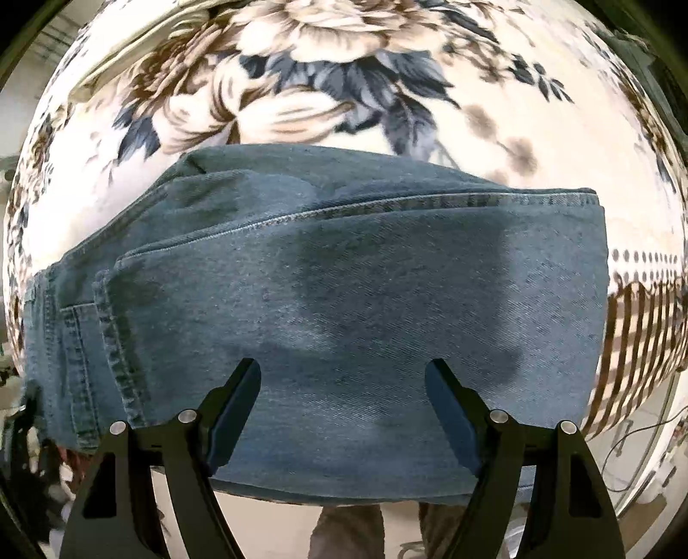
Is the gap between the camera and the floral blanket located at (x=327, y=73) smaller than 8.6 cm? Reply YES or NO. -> NO
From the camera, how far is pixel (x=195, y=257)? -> 14.9 cm
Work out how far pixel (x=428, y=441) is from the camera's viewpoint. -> 15.0 cm
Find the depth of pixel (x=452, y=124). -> 15.8 cm
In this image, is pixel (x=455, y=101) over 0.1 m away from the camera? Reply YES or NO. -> YES
